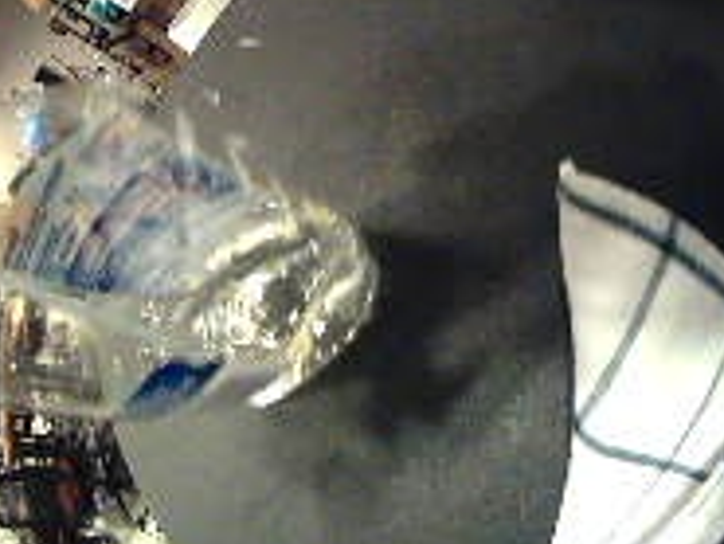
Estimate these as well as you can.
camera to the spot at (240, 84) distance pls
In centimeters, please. 19.6 centimeters, roughly.
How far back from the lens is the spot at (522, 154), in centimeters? About 10.5 centimeters.
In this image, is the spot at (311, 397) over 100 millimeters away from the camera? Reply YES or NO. YES.
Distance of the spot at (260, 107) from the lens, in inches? Looks like 7.0 inches.
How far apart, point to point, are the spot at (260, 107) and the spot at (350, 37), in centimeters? My estimate is 8.1 centimeters.
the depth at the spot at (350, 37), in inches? Around 6.0 inches.
